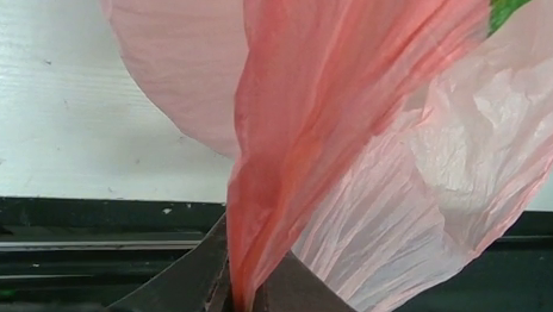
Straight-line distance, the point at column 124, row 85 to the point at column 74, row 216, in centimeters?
7.8
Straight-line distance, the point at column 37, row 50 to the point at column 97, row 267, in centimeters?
12.2
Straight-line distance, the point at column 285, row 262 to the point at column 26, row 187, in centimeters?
19.8
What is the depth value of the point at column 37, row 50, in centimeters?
22.8
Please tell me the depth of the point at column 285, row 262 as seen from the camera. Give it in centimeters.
10.0
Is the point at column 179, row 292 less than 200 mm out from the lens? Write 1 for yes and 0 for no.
1
